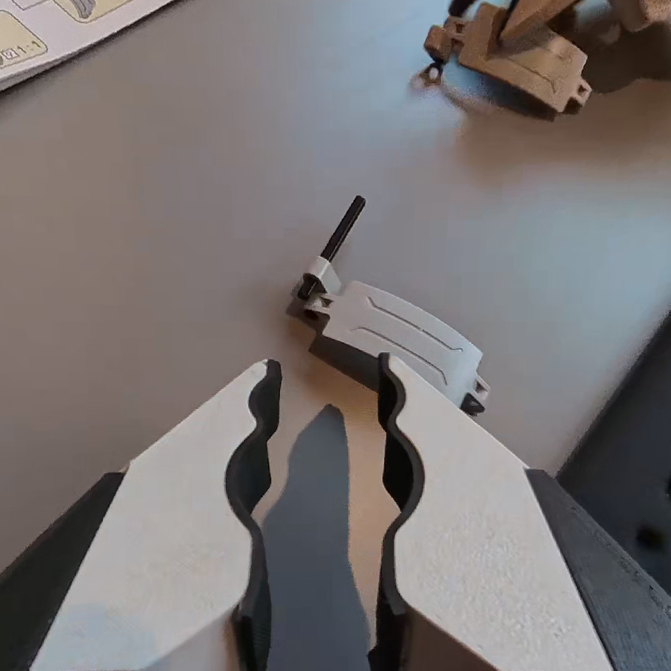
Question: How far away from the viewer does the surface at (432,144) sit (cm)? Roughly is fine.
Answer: 24

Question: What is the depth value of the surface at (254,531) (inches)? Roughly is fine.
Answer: 3

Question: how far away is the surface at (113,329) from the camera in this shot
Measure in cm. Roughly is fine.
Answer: 18

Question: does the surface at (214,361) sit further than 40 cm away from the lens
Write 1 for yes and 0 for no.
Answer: 0

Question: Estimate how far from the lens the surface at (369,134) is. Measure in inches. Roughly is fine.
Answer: 9

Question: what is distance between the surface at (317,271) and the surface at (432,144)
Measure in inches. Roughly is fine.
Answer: 4

